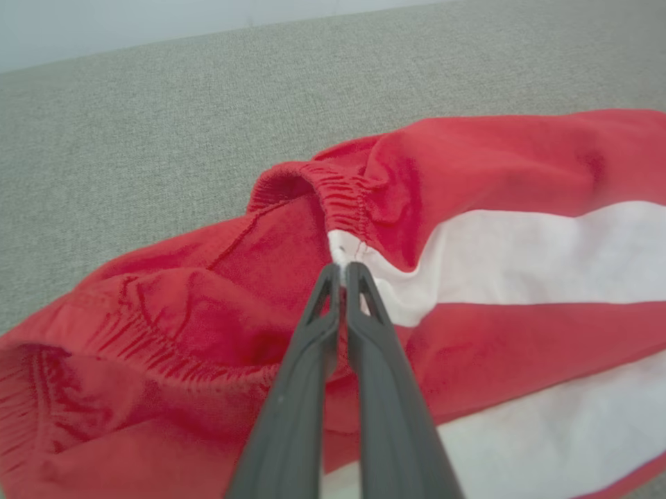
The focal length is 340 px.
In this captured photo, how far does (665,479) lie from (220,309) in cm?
19.1

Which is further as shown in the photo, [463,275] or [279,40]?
[279,40]

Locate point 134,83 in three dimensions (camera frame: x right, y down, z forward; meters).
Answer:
(-0.133, -0.111, 0.228)

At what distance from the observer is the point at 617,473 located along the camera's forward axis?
112mm

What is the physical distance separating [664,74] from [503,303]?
24.9 centimetres

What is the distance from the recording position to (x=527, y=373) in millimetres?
124

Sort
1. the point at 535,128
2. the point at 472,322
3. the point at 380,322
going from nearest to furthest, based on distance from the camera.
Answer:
the point at 380,322 < the point at 472,322 < the point at 535,128

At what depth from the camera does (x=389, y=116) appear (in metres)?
0.205

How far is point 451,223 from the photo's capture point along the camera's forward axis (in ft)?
0.460

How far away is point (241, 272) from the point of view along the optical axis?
13.8 cm

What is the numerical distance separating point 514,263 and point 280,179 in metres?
0.104

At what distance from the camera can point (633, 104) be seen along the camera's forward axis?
214 millimetres

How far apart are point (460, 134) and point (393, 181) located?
0.152 ft

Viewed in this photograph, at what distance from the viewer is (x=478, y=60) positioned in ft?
0.778

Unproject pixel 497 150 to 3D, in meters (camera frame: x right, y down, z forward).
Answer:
(0.076, -0.046, 0.156)

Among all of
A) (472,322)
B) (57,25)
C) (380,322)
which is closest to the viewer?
(380,322)

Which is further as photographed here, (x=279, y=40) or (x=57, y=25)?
(x=57, y=25)

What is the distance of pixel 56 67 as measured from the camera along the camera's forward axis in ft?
0.799

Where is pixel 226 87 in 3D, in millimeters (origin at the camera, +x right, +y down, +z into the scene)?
(-69, -105, 223)

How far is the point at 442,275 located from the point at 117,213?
0.160 meters

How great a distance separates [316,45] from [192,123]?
113mm

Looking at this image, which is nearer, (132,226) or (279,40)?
(132,226)

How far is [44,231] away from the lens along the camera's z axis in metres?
0.166
